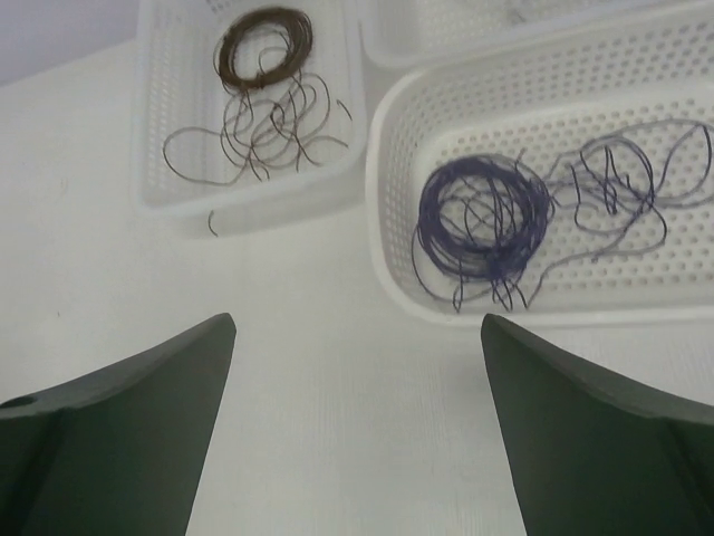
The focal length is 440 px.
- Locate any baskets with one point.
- 380,189
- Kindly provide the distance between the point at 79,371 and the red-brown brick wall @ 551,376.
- I don't see any red-brown brick wall in this image.
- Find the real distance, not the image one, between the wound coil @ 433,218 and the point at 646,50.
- The distance is about 22.7cm.
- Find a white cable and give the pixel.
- I can't spot any white cable.
